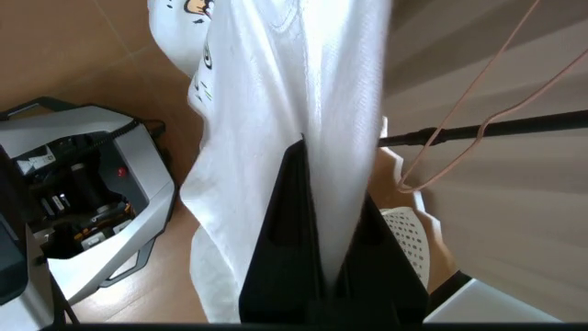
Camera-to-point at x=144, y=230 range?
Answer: Roughly 36.2 inches.
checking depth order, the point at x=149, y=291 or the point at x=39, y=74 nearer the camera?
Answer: The point at x=39, y=74 is nearer the lens.
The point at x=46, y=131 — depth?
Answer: 32.6 inches.
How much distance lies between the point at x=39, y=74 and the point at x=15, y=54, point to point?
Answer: I get 3.6 inches.
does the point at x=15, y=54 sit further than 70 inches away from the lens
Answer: No
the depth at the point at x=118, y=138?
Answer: I'd estimate 34.6 inches.
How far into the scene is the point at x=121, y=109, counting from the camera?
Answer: Close to 43.2 inches.
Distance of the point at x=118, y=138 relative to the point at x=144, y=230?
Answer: It comes to 11.6 inches.
